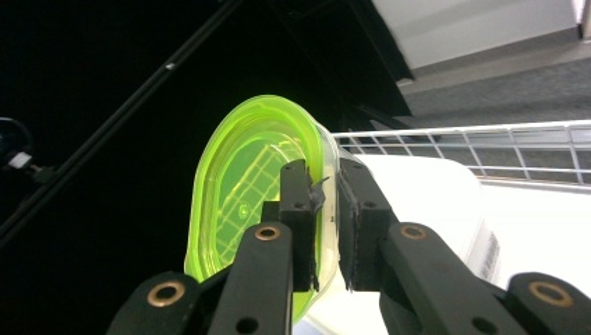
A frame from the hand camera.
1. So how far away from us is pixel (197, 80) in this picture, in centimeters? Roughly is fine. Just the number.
113
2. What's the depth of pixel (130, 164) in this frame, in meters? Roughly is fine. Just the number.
1.03
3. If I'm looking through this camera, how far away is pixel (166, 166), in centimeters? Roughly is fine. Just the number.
110
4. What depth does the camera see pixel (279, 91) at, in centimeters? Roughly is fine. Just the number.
134
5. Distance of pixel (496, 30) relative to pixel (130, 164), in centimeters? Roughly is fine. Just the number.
168
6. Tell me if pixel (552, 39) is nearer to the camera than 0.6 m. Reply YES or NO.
NO
